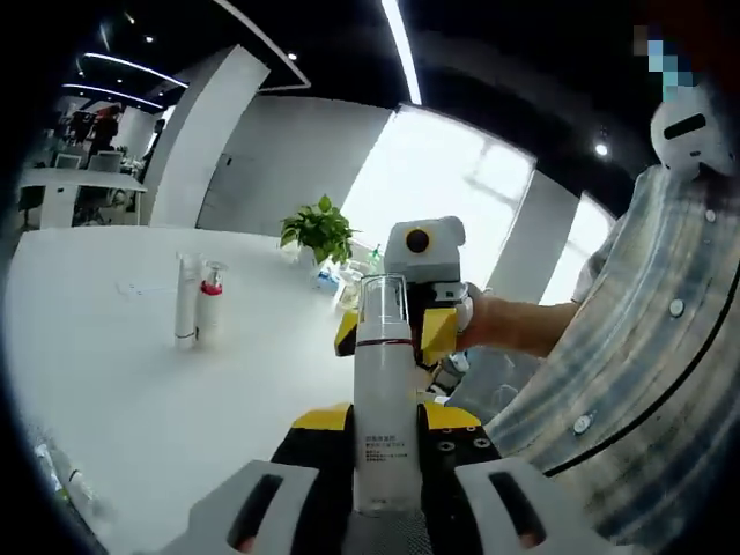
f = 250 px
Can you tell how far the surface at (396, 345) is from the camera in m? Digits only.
0.10

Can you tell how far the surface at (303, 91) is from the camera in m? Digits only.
2.42

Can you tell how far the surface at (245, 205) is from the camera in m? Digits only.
2.73

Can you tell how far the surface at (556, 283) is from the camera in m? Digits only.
2.21

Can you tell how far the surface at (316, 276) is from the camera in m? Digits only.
1.13

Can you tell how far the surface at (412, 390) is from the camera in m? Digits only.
0.09

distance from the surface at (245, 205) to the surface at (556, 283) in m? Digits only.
3.93

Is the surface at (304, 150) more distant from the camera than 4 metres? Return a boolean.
false

